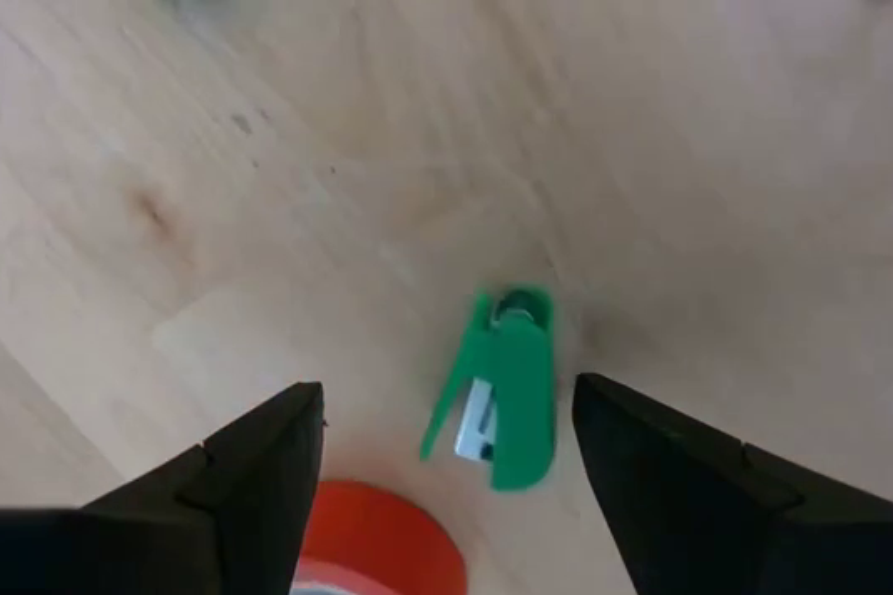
1. gap between jaw tips and the small green plastic stapler near <509, 393>? Answer in millimeters. A rough figure will do. Tell me briefly.
The small green plastic stapler near <509, 393> is 13mm away.
